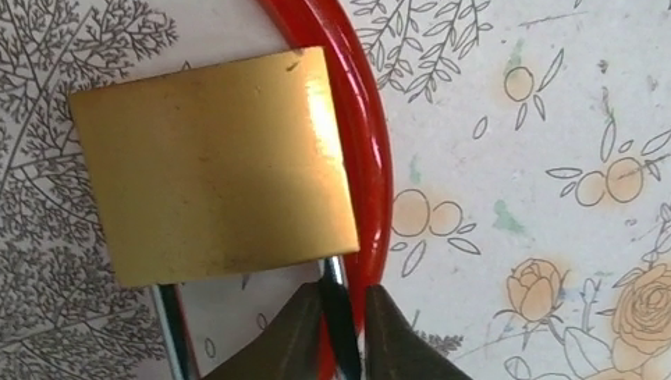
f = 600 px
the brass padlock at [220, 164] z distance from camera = 4.9 inches.
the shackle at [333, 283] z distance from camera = 5.6 inches.
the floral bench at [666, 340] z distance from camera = 6.9 inches.
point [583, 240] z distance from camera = 6.5 inches.
